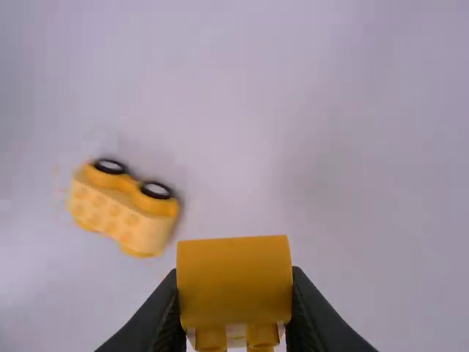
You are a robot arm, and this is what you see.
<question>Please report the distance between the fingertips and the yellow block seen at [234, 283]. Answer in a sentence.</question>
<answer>Measured from the fingertips, the yellow block seen at [234, 283] is 2.0 centimetres away.</answer>
